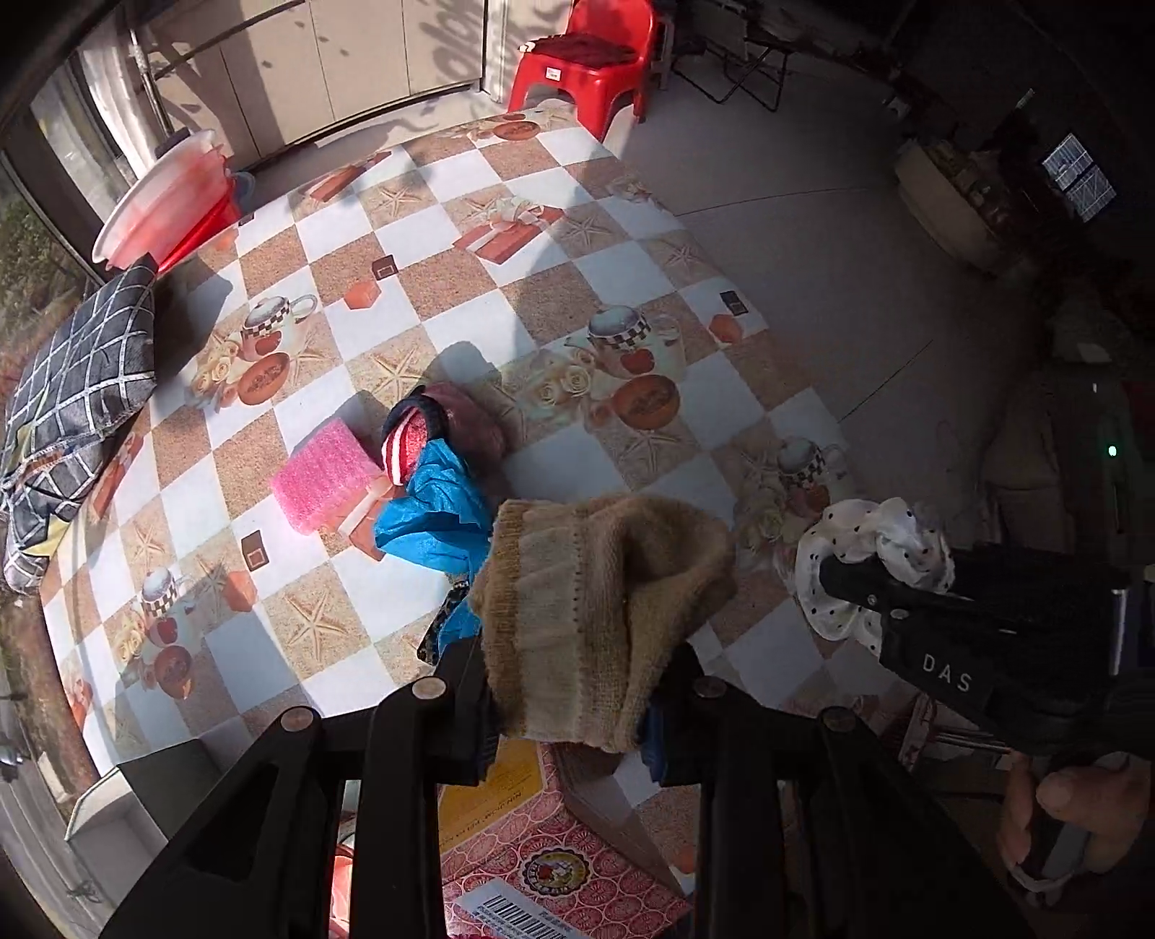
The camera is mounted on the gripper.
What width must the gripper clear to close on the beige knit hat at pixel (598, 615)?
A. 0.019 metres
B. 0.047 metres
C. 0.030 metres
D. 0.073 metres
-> B. 0.047 metres
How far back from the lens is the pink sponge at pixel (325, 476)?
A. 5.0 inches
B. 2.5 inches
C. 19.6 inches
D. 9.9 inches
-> D. 9.9 inches
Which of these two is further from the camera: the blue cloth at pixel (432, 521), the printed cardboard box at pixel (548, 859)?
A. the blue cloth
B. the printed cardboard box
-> A. the blue cloth
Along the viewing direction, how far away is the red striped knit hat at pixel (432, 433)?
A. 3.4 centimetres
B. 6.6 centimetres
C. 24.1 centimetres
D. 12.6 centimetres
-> C. 24.1 centimetres
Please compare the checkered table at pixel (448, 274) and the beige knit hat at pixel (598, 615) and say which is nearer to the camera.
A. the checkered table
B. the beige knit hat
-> B. the beige knit hat
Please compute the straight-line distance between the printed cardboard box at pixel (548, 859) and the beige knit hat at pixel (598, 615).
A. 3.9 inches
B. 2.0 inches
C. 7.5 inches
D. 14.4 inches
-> A. 3.9 inches
